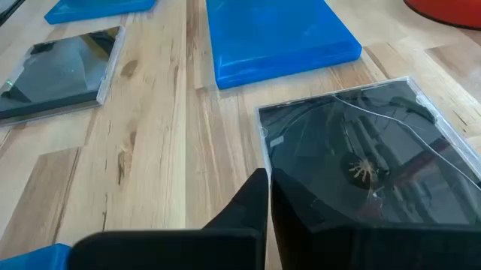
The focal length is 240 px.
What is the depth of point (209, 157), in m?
0.182
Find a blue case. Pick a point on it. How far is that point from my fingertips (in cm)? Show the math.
Where the fingertips would meet: at (268, 176), depth: about 10.9 cm
Blue case: at (278, 37), depth: about 23.9 cm
Ahead = object depth - fingertip depth = 23.9 - 10.9 = 13.0 cm
Right of the fingertips: about 2.3 cm
Down from the fingertips: about -11.5 cm
Distance = sqrt(ahead^2 + right^2 + down^2) = sqrt(13.0^2 + 2.3^2 + (-11.5)^2) = 17.5 cm
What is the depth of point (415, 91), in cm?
19.1
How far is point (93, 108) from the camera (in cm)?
23.8
